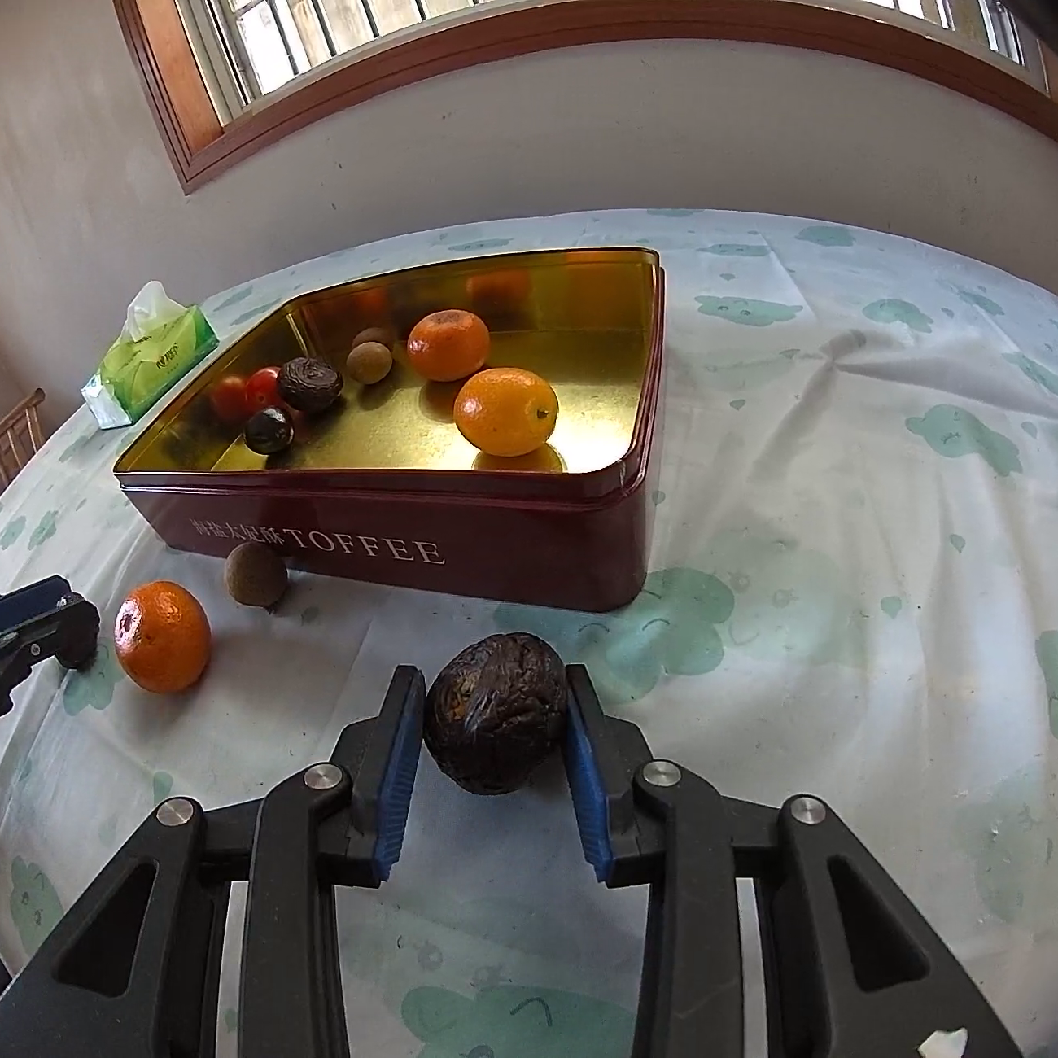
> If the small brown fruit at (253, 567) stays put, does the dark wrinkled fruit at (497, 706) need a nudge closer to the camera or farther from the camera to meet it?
farther
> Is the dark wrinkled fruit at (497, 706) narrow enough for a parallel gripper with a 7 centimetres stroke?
yes
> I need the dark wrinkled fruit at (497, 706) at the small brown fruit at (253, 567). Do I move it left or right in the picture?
left
